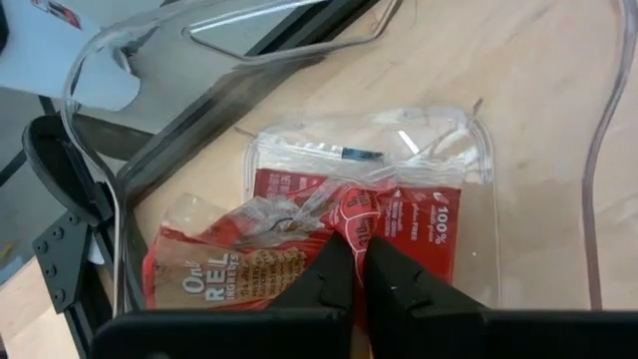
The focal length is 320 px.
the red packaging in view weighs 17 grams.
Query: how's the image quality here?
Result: it's fairly soft and a bit blurry, with decent light and some glare on the clear plastic.
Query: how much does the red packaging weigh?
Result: it weighs 17 grams.
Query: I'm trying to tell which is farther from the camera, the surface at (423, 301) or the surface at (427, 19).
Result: The surface at (427, 19)
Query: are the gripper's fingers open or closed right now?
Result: closed, pinching the wrapper
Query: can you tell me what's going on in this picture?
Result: a black gripper is at a crinkly red and clear snack-style wrapper, with clear plastic containers around it on a light wood-look surface.
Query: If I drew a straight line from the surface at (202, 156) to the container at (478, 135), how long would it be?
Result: 6.7 inches
